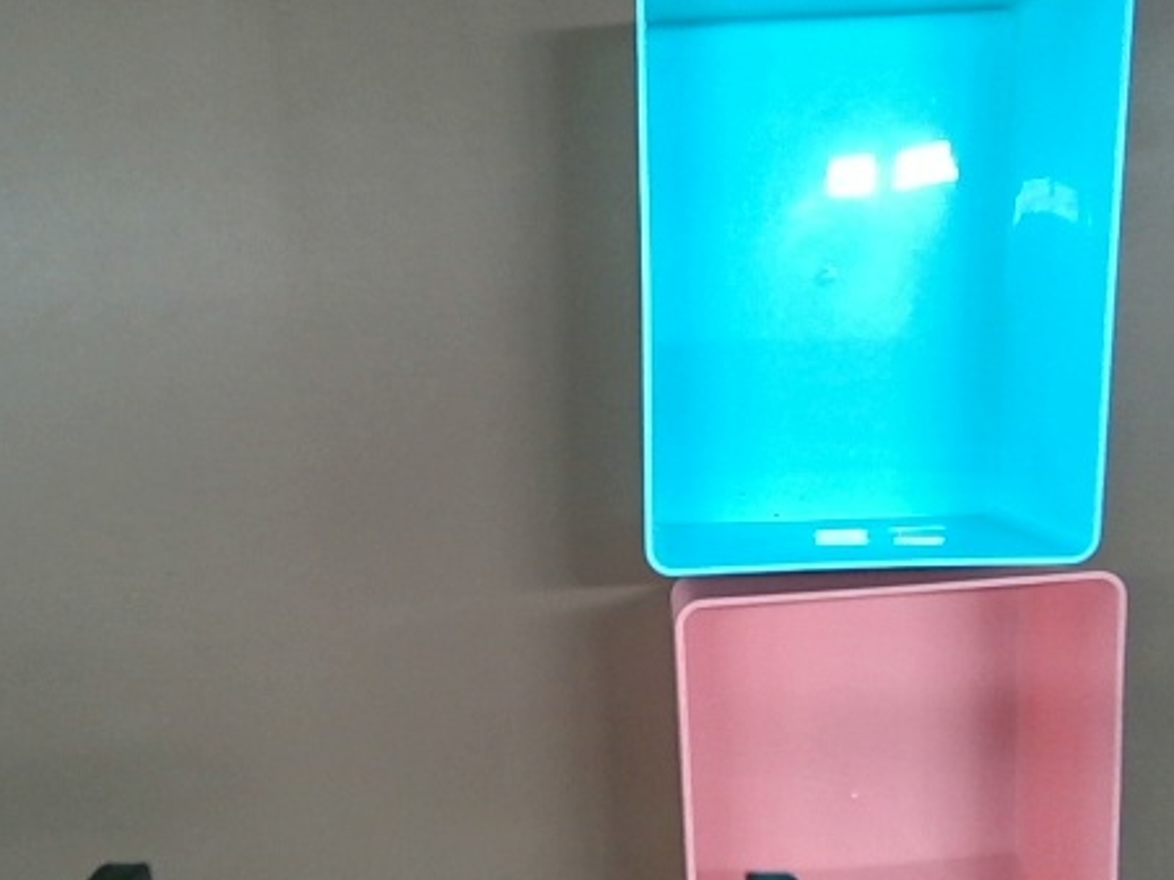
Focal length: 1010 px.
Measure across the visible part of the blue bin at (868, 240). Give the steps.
Actual size: about 25.1 cm
Edges: (640, 248), (1118, 240)
Apparent size = sqrt((1118 - 640)^2 + (248 - 240)^2) = 478 px
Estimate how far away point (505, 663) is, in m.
0.643
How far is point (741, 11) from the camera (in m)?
0.573
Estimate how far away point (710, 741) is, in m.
0.647
